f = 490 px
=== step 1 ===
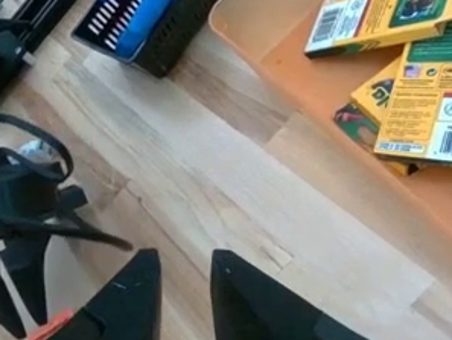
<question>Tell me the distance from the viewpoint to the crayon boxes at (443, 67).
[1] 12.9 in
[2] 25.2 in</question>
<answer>1</answer>
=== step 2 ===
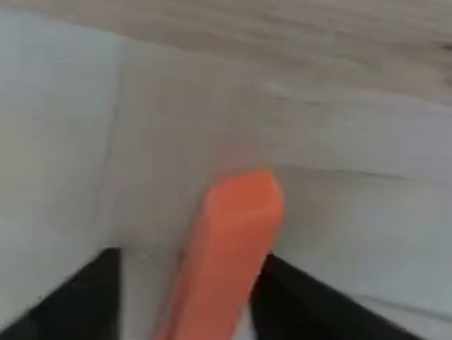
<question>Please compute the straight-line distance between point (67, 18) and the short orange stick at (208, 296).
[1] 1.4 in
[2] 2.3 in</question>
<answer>2</answer>
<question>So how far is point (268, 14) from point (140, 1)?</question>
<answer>0.9 in</answer>
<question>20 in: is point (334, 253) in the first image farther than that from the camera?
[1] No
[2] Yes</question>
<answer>1</answer>
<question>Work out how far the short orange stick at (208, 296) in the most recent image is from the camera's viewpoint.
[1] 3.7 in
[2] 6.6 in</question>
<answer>1</answer>
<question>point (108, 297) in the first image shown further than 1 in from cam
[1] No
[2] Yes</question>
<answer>2</answer>
